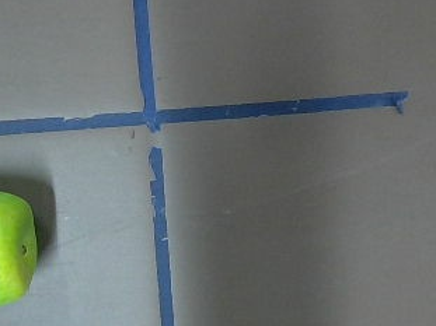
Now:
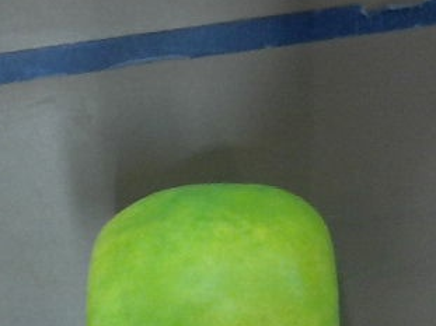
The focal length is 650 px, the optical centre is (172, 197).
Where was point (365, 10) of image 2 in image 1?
[65, 119]
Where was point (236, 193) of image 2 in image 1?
out of view
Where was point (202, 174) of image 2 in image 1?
out of view
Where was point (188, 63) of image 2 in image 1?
out of view
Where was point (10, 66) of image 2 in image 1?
out of view
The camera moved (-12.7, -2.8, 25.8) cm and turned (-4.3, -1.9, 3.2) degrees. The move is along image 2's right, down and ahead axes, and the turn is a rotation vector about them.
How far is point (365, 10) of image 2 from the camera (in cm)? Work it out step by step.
In image 1: (65, 119)
Lens distortion: small
With the camera's turn undone = (65, 119) rotated by (4.3, 1.9, -3.2) degrees = (80, 75)
Disparity in x = 80 − 365 = -285 px
Pixels from centre = 80 − 172 = -92 px
Depth = (focal length × move right − pixels from centre × move ahead) ÷ disparity = (650 × (-12.7) − (-92) × 25.8) ÷ (-285) = (-8255 − (-2373.6)) ÷ (-285) = -5881.4 ÷ (-285) = 20.6 cm
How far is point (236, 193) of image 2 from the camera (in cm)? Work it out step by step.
In image 1: out of view, so can't triangulate
Estimated depth ≈ 18.2 cm
